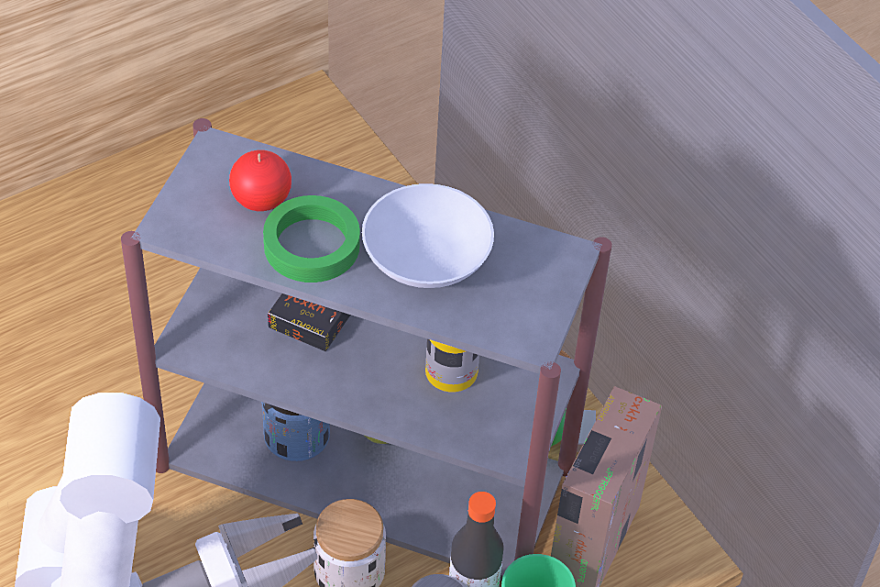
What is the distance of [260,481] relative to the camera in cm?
234.1

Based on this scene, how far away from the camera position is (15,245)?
2.586 m

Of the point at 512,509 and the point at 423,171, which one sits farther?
the point at 423,171

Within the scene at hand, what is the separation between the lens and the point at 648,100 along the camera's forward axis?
8.198 ft

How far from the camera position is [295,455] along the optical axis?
2346mm

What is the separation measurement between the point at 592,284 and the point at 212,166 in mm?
446

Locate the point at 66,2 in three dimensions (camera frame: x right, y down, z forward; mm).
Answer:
(-490, -382, 2448)

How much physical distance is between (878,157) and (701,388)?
66.6 centimetres

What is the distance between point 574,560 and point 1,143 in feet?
3.234

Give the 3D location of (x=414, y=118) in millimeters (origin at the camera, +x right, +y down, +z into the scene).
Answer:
(-51, -352, 3763)

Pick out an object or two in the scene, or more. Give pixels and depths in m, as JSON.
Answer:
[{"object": "bowl", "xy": [427, 235], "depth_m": 2.037}]

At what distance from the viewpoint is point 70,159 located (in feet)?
8.717

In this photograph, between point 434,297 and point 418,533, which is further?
point 418,533

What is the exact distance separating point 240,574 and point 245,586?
1.9 cm

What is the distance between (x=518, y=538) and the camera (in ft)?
7.161

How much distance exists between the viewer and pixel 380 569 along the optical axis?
7.332 ft

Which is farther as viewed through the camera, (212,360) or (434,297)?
(212,360)

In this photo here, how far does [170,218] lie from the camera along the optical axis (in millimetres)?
2043
